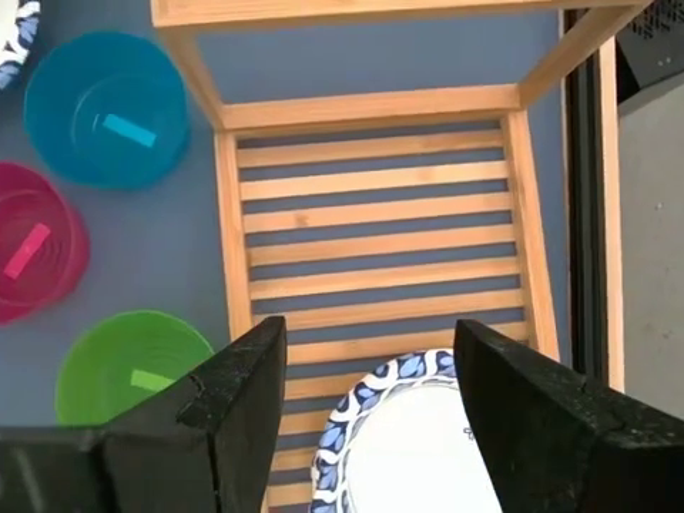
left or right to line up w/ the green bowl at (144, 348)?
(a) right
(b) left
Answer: (b)
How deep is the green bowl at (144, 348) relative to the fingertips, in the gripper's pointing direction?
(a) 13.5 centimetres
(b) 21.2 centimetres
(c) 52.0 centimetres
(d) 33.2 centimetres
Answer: (b)
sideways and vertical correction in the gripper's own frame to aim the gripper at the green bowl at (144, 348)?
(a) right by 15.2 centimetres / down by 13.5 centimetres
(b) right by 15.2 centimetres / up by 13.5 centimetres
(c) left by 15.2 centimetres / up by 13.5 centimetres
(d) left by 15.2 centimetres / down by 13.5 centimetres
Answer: (d)
